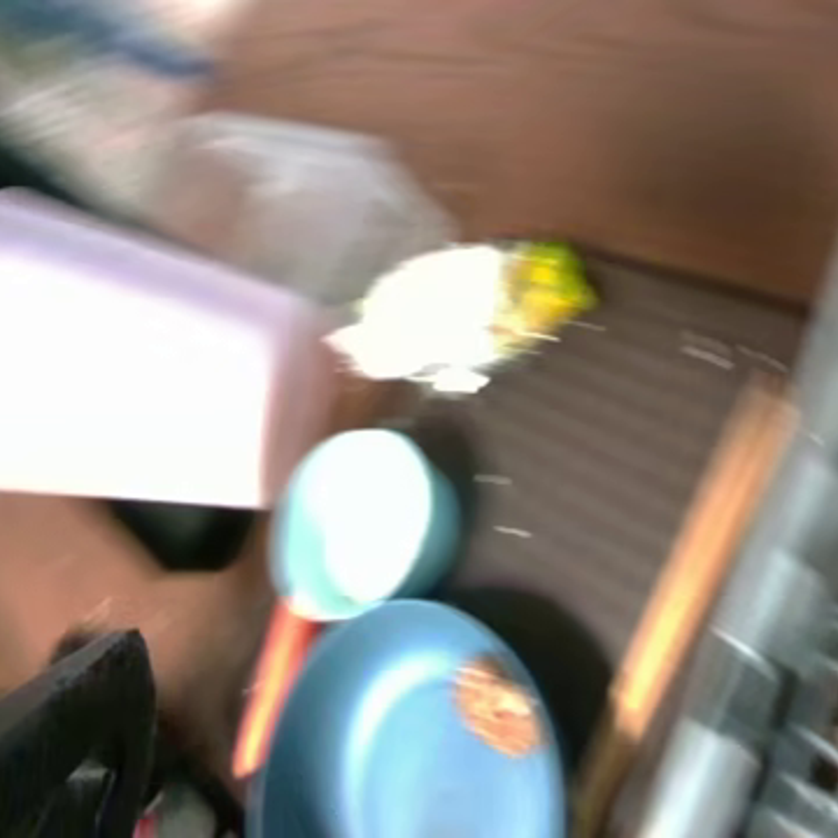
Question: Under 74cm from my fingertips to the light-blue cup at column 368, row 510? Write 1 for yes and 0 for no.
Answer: 1

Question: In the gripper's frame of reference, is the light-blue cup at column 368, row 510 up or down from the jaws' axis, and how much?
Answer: down: 20.2cm

